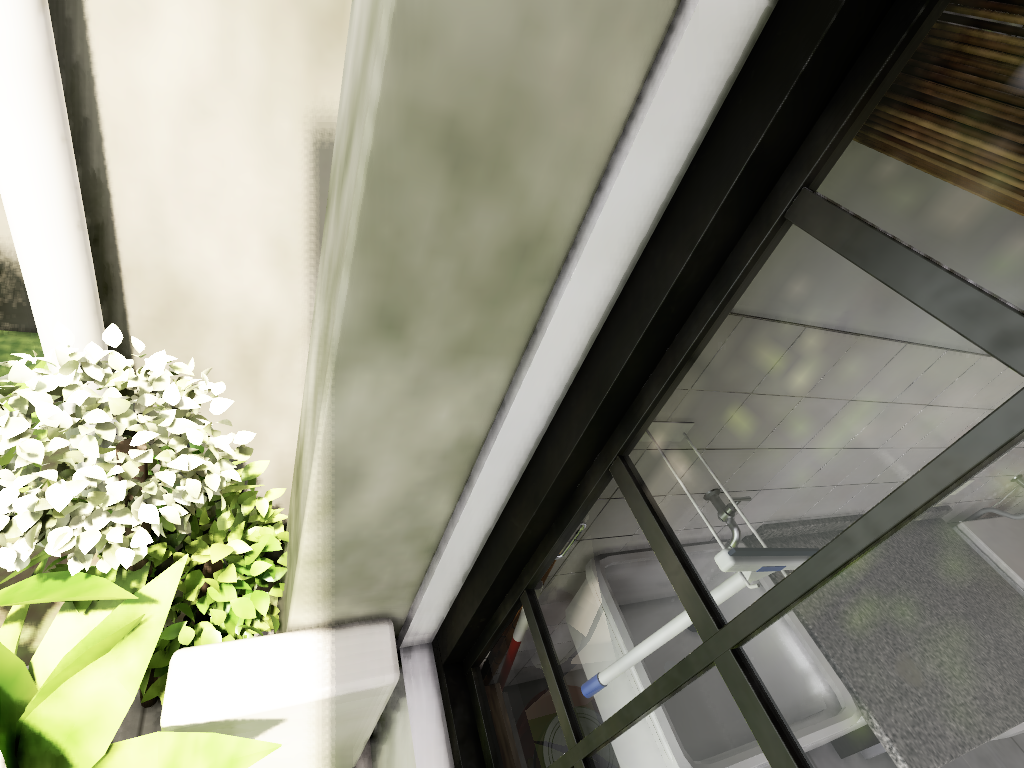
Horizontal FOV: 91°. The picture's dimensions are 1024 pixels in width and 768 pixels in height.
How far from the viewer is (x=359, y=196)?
0.498m

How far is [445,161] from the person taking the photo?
0.498 metres

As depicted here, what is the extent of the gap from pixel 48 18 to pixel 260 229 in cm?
37.8

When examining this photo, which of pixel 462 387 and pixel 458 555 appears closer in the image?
pixel 462 387

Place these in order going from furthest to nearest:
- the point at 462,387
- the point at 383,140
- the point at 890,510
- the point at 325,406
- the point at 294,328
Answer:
1. the point at 294,328
2. the point at 462,387
3. the point at 325,406
4. the point at 383,140
5. the point at 890,510

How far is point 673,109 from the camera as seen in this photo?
512 mm

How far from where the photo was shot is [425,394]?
705 millimetres

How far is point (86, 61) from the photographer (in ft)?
2.380

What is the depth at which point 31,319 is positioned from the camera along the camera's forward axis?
2.082 metres

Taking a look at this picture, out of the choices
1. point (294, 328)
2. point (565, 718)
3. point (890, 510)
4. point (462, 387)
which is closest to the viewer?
point (890, 510)

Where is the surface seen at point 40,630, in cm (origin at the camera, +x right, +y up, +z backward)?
(-130.0, -68.0, -139.0)

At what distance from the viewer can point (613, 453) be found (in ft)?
2.389

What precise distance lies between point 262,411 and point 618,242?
3.318 feet

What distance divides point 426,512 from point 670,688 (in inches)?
18.62

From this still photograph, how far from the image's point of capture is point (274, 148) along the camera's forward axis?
87.0 cm

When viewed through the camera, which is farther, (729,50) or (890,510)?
(729,50)

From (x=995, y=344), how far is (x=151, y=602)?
1.131m

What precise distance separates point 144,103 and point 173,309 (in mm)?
381

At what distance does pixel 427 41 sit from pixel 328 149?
548mm

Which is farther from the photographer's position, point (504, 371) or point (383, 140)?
point (504, 371)

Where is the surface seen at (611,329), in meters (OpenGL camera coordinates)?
(0.132, 0.072, -0.670)

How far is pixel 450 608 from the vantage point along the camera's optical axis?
45.34 inches

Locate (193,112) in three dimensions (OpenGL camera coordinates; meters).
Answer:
(-0.507, 0.432, -0.802)
